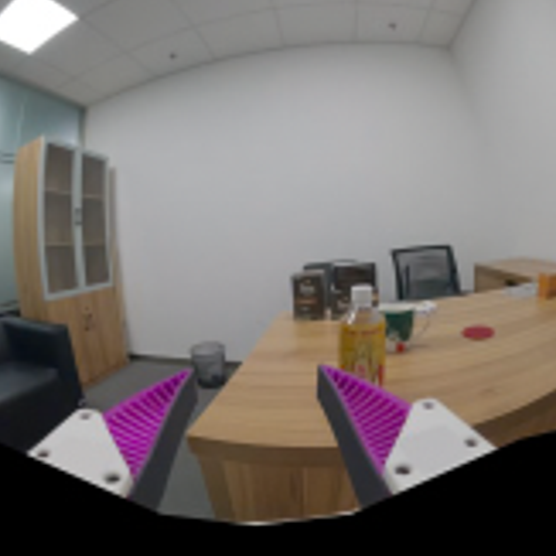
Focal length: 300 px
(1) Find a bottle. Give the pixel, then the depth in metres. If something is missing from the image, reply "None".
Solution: (x=363, y=335), 0.37 m
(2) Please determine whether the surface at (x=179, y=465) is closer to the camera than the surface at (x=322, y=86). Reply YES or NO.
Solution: YES
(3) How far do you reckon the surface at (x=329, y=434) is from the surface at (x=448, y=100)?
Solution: 2.60 m
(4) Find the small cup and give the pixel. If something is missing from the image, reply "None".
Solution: (x=209, y=363)
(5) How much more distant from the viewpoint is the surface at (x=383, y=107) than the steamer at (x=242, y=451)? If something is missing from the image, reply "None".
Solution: None
